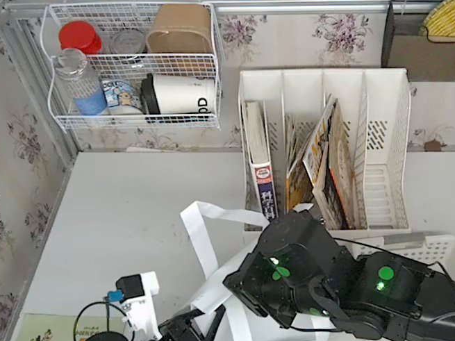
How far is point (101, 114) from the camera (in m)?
0.955
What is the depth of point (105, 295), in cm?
64.4
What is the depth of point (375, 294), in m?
0.492
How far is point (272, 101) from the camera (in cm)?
101.1
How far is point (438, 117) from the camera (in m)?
1.214
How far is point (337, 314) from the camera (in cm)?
50.7
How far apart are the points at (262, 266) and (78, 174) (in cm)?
76.8
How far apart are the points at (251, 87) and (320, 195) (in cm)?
27.6
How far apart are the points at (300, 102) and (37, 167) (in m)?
0.602
